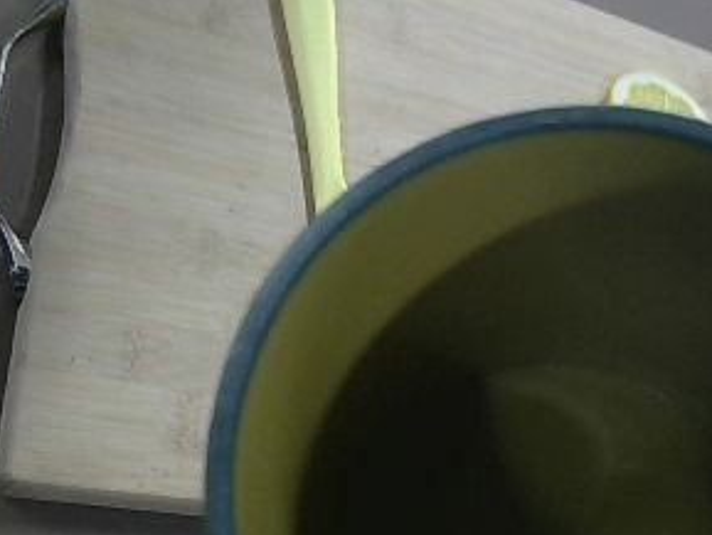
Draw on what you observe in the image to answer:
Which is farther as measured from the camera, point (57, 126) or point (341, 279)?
point (57, 126)

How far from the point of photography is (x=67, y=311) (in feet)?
1.186

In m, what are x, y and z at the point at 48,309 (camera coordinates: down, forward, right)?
(0.013, 0.359, -0.092)

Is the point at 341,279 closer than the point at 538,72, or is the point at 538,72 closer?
the point at 341,279

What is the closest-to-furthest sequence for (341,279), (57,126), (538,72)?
1. (341,279)
2. (57,126)
3. (538,72)

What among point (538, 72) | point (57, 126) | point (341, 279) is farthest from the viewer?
point (538, 72)

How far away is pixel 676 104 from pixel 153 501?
0.297 metres

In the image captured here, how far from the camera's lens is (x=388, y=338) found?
162 mm

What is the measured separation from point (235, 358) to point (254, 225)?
281mm

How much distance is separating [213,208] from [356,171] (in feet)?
0.192

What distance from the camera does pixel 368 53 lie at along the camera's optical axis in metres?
0.447

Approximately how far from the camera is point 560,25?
0.502 metres

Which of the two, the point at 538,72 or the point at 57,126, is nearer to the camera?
the point at 57,126

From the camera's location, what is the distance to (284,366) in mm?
132

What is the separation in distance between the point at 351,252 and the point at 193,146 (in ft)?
0.901

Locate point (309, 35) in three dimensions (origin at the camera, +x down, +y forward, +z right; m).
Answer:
(-0.086, 0.430, -0.017)

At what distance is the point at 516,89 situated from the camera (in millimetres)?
476

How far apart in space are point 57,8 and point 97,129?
49mm

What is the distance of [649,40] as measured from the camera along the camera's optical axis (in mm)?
525

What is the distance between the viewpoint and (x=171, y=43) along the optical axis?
411 millimetres

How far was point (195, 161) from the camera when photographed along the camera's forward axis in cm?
39.9

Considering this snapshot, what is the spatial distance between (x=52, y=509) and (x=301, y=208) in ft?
0.426

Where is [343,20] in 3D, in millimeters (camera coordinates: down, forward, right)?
(-95, 447, -4)
